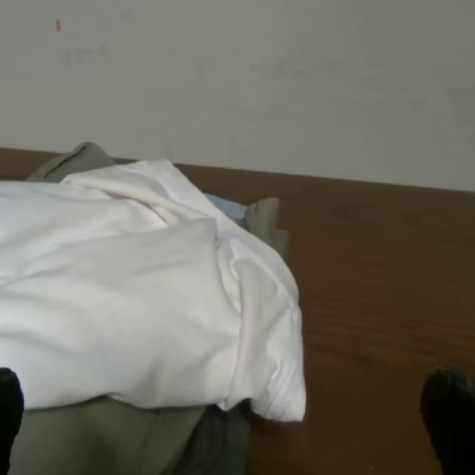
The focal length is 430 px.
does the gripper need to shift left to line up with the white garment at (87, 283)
yes
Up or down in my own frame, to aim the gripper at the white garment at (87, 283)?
Down.
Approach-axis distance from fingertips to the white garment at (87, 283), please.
Approximately 111 millimetres.
